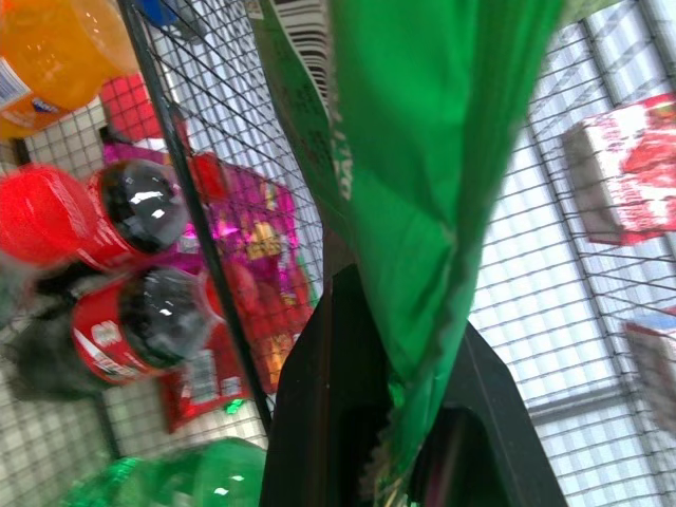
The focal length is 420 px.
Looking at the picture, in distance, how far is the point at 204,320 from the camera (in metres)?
0.233

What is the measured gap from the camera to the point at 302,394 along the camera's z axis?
0.062m

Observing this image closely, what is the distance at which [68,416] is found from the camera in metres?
0.280

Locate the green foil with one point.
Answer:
[421, 158]

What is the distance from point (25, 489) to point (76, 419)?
5.2 cm

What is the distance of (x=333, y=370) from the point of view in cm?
6.2

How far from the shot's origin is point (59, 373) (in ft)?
0.764

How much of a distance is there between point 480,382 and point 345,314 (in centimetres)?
2.3

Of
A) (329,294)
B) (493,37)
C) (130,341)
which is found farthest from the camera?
(130,341)

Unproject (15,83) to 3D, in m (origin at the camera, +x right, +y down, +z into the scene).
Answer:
(-0.181, -0.095, 0.231)

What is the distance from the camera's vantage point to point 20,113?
25.2cm

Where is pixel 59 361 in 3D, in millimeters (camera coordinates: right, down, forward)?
(-154, 62, 229)

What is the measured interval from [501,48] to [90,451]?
34.7cm

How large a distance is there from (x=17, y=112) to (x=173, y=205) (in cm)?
11.3

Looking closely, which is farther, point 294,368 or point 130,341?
point 130,341

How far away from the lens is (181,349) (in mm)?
227

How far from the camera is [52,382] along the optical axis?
24.0 centimetres

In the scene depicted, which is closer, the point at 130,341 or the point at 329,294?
the point at 329,294
